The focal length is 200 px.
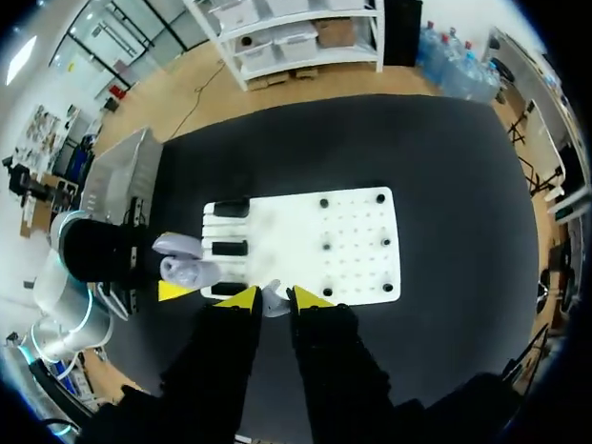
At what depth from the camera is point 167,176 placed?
37.0 cm

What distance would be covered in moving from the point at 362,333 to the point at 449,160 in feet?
1.000

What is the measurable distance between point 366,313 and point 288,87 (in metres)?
1.623

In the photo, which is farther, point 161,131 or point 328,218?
point 161,131

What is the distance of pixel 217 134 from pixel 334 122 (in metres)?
0.232

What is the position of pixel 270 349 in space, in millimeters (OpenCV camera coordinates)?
(-35, 191, 257)

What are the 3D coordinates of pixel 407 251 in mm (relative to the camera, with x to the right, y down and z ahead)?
(155, 41, 248)

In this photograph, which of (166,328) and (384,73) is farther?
(384,73)

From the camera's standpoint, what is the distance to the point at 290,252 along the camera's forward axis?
10.85 inches

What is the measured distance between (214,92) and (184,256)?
78.46 inches

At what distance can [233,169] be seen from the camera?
13.18 inches

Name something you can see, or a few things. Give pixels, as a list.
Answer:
- white earbud [273,300]

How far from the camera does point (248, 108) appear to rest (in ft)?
4.498

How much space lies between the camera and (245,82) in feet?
4.423

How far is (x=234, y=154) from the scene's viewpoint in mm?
342

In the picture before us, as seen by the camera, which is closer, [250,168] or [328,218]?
[328,218]

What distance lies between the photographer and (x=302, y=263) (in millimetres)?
269

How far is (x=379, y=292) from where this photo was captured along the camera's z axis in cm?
24.0
